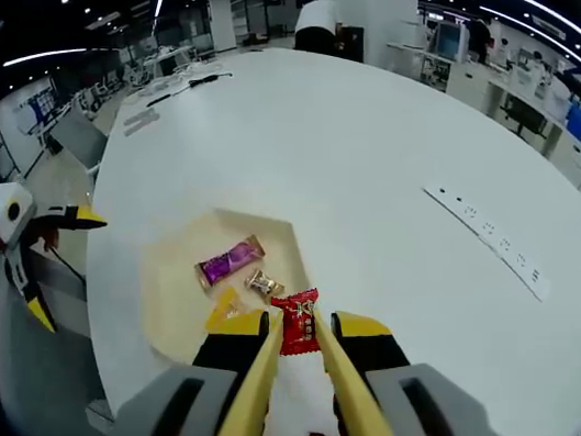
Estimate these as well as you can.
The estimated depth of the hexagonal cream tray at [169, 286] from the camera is 263 mm.
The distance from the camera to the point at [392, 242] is 285 mm.
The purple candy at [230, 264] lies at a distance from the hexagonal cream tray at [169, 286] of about 92 mm.
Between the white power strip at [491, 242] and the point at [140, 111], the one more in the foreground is the white power strip at [491, 242].
